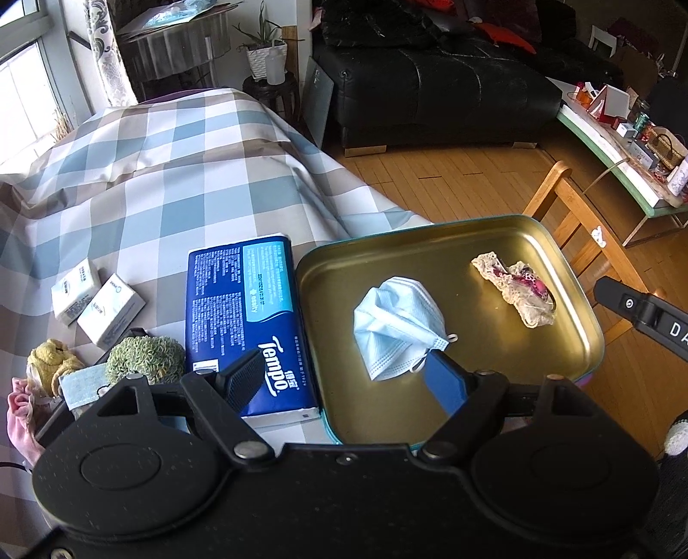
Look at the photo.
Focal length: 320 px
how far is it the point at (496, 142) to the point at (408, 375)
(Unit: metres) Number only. 1.274
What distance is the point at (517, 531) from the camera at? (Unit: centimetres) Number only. 3.5
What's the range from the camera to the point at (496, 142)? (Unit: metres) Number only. 1.184
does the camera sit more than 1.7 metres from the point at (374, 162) no
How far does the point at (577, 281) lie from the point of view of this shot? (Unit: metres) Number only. 0.287
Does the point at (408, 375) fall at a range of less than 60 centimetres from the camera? yes
